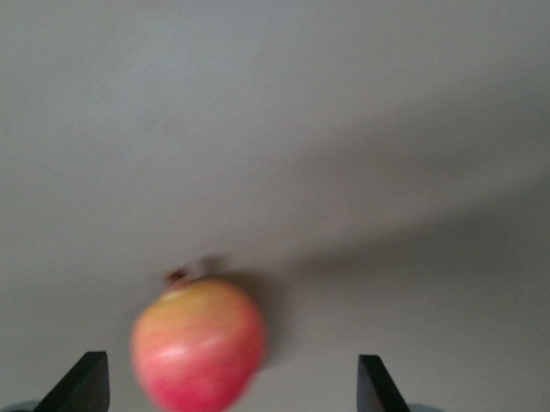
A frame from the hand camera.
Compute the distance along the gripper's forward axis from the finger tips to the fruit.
about 2 inches

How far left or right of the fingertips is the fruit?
1 inch to the left

